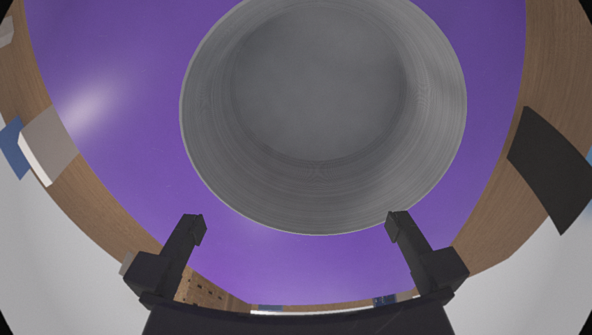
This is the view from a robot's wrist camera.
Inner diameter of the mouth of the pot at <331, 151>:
16 centimeters
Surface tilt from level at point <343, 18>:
0 deg
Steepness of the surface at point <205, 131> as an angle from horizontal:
88 deg
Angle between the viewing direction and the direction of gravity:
40 deg
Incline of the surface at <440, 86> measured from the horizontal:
88 deg
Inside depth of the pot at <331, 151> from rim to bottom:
9 centimeters
